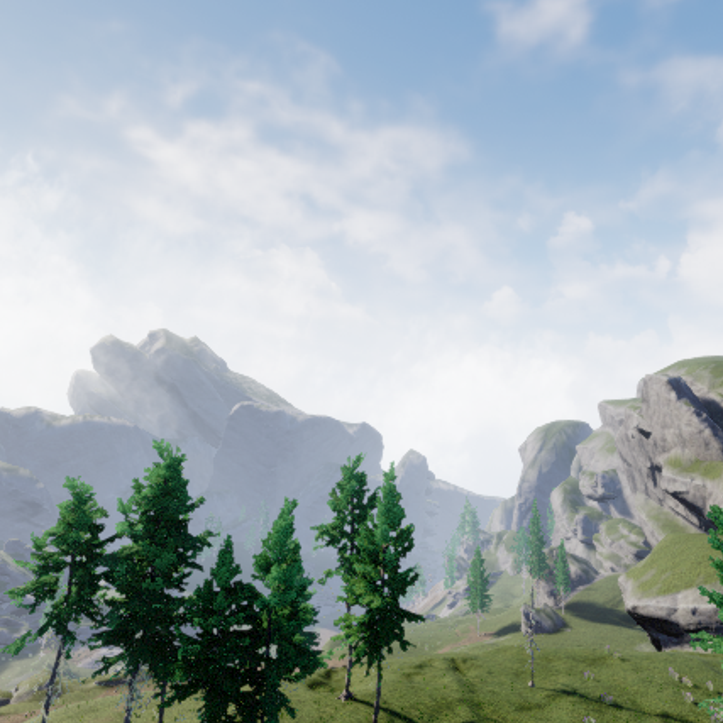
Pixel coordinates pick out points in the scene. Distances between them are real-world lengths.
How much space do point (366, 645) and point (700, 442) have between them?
59.0 metres

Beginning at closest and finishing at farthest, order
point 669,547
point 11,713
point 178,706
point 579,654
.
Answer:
1. point 178,706
2. point 579,654
3. point 11,713
4. point 669,547

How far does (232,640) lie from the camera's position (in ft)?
79.1

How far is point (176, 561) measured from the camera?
27606 mm

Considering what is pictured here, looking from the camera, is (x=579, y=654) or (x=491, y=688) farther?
(x=579, y=654)

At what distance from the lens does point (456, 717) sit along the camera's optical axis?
3209 centimetres

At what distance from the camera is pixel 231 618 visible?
24074 mm

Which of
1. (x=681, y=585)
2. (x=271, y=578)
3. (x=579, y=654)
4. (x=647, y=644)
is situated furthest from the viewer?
(x=647, y=644)

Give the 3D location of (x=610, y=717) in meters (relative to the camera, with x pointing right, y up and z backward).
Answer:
(14.65, -20.52, -32.40)

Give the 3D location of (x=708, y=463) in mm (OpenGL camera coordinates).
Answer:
(44768, -12899, -67674)

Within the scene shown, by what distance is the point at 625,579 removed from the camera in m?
57.8

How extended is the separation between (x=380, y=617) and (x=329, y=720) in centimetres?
661

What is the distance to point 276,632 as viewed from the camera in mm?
24711

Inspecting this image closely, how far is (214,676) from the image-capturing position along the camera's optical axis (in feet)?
79.4

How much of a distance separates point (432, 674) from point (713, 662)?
2168 cm

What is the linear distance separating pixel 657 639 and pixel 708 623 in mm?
8274

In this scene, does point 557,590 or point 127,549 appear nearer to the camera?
point 127,549

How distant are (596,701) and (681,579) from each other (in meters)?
23.0

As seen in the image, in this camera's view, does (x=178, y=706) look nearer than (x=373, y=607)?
No

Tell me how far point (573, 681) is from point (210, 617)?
2588cm

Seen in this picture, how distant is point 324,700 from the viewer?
33731 mm

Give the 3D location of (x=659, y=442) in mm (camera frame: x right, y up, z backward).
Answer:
(43334, -11581, -76474)

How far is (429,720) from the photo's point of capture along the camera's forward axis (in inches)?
1208
